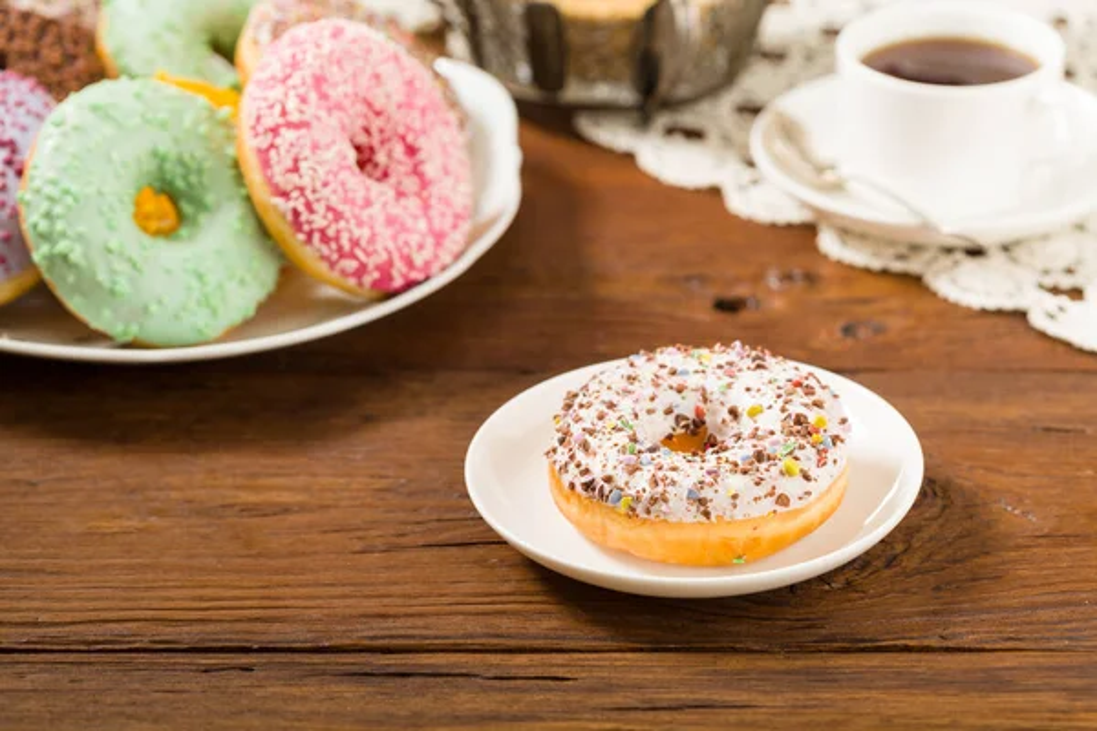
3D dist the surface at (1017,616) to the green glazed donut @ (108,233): 31.2 centimeters
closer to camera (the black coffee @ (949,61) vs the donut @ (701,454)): the donut
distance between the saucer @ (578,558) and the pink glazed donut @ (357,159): 20.8 centimeters
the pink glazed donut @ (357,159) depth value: 73.4 centimeters
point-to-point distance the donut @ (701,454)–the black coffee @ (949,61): 24.6 centimeters
